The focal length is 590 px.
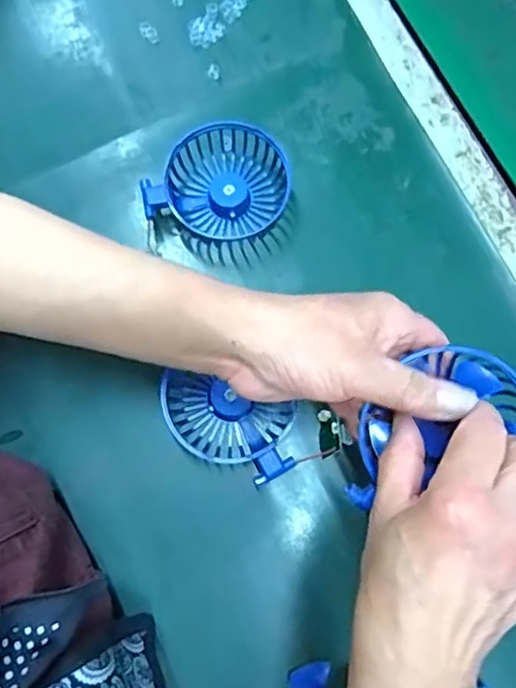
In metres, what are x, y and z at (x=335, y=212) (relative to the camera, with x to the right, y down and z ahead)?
(0.059, -0.099, 0.445)

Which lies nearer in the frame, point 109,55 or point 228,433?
point 228,433

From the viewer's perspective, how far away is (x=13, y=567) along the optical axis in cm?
27.5

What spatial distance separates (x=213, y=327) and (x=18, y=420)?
0.655ft

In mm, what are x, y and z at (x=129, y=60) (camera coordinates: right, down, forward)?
(-105, -230, 479)

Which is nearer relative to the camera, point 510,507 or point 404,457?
point 510,507

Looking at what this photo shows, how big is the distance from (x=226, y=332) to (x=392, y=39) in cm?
33.4

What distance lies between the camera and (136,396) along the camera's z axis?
1.398 feet

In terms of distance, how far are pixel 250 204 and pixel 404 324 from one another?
18.4 centimetres

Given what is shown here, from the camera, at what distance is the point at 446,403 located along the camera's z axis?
28.8cm

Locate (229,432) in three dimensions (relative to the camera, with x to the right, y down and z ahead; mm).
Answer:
(-20, 61, 409)

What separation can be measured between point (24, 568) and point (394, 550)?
173mm

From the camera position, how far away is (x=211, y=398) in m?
0.406

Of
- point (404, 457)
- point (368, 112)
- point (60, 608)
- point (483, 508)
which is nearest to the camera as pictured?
point (483, 508)

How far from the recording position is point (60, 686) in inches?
10.07

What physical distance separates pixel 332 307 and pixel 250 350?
0.045 m

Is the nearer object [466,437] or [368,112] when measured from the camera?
[466,437]

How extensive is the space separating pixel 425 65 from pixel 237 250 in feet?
0.714

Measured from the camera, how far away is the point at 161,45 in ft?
1.574

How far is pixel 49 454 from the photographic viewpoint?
417 millimetres

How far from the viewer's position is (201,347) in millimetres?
297

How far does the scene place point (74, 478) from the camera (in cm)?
41.8

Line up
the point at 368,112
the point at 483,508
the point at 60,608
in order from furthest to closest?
the point at 368,112, the point at 60,608, the point at 483,508
